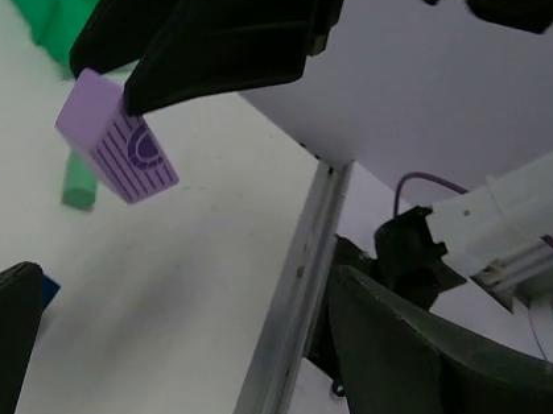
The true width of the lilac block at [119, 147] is 2.7 centimetres.
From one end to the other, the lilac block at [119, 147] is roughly 5.3 centimetres.
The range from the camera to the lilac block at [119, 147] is 20.1 centimetres.
